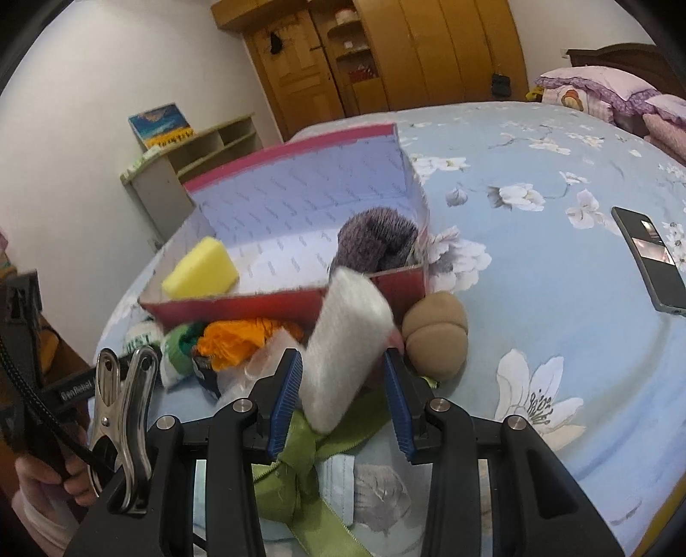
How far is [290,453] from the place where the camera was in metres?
0.110

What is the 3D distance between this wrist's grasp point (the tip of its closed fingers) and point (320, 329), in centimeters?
2.0

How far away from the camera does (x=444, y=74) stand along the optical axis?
1850 mm

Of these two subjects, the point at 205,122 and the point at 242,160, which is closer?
the point at 242,160

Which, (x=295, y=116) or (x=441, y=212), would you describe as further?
(x=295, y=116)

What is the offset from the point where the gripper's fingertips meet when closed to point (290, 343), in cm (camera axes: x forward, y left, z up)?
(1.3, 3.0, 0.6)

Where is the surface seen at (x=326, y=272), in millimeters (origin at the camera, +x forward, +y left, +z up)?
(230, 15, 13)

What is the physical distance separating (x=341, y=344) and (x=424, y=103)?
2904mm

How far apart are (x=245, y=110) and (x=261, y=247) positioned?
2.928 meters

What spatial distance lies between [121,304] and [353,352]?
43.7 cm

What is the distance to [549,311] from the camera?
14.0 cm

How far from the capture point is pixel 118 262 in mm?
1057

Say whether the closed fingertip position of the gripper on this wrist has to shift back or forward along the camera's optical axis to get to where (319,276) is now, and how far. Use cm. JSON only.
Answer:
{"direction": "forward", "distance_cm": 10.0}

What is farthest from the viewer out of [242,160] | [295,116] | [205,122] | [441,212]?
[295,116]

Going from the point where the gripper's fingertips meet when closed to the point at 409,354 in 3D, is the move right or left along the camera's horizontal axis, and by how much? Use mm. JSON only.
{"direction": "right", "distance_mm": 36}

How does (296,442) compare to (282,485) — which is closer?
(282,485)

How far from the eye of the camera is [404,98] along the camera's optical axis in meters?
2.142

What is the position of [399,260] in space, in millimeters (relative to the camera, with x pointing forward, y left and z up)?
(163, -35, 17)

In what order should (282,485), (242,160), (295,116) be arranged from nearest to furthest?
(282,485) < (242,160) < (295,116)

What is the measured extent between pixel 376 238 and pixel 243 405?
0.394ft

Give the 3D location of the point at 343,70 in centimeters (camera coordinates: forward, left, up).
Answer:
(233.8, 0.3, 257.8)

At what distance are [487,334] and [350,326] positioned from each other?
97 millimetres

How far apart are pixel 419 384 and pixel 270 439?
0.055m

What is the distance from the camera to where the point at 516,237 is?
0.191 meters

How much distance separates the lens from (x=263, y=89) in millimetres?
2597

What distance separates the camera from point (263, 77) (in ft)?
8.131

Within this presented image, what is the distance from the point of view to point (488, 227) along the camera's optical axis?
0.207 metres
